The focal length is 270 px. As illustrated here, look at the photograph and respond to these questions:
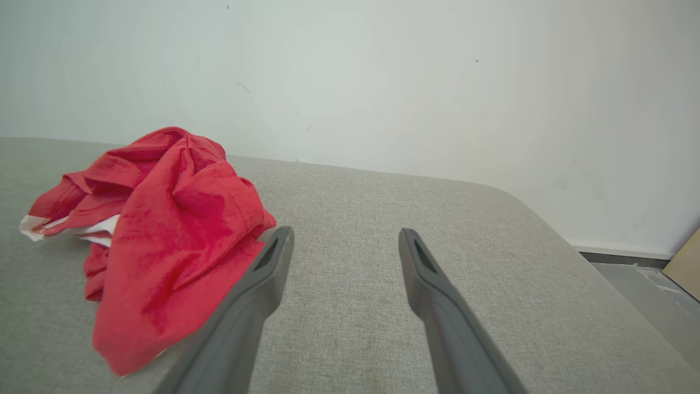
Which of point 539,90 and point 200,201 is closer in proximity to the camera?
point 200,201

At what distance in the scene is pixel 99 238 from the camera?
190 mm

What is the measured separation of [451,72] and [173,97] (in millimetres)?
657

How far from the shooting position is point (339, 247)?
252mm

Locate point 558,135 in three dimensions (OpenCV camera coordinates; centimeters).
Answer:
(52.9, -14.9, 65.7)

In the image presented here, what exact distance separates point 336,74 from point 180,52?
351 millimetres

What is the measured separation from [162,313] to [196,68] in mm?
626

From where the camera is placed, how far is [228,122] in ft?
2.179

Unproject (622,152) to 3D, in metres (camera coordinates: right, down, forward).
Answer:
(0.721, -0.112, 0.670)

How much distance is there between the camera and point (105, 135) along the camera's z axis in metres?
0.689

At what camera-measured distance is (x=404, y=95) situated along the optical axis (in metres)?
0.622

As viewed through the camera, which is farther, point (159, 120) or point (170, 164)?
point (159, 120)

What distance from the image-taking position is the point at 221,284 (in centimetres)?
17.3

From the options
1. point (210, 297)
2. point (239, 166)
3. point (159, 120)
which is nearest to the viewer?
point (210, 297)

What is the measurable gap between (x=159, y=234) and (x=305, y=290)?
0.352 feet

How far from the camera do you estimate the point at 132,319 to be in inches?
5.34

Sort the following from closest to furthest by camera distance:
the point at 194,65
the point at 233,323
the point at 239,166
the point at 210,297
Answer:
the point at 233,323 < the point at 210,297 < the point at 239,166 < the point at 194,65

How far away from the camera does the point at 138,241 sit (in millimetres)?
161

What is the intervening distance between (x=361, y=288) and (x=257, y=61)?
0.574 metres

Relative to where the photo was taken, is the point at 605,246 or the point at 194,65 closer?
the point at 194,65

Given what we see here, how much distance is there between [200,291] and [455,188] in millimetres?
380

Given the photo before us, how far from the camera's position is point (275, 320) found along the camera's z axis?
183 millimetres

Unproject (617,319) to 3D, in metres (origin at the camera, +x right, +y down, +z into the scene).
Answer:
(0.245, 0.113, 0.229)
